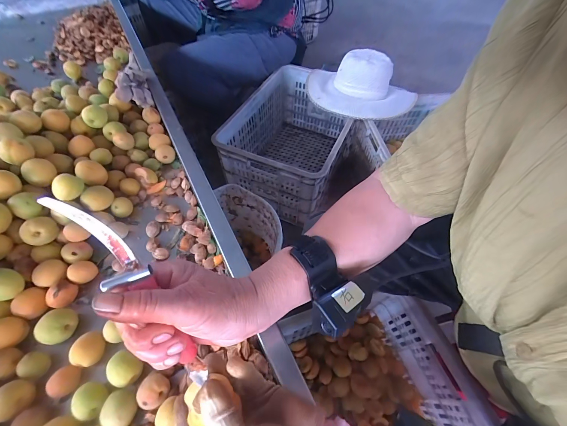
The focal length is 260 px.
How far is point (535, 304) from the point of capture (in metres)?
0.204

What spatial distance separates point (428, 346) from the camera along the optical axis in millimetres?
500

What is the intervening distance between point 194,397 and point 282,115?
110.8cm

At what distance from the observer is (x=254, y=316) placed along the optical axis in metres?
0.215

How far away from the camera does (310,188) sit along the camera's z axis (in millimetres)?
739

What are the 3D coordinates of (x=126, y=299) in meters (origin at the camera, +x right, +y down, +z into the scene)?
(-0.107, 0.058, 0.174)

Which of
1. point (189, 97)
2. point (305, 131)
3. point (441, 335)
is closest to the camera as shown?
point (441, 335)

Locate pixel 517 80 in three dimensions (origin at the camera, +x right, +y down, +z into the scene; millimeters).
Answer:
(152, -86, 166)

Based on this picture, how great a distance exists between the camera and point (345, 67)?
2.840 feet

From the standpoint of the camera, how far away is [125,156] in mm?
504

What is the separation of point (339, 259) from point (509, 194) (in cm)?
14.4

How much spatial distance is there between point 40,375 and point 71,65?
764 mm

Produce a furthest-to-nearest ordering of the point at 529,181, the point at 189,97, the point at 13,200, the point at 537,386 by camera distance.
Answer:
the point at 189,97 → the point at 13,200 → the point at 537,386 → the point at 529,181

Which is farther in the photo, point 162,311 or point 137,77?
point 137,77

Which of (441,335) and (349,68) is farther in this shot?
(349,68)

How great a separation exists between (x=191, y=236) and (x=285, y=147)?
2.686 feet

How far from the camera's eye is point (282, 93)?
110.8 cm

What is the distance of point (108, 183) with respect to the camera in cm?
46.7

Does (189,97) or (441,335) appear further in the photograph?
(189,97)

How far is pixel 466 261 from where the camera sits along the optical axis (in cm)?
23.1

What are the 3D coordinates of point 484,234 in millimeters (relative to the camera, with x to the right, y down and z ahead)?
(160, 17, 203)

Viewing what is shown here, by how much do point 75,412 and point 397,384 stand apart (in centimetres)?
60.2

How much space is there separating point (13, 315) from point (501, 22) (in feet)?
1.935
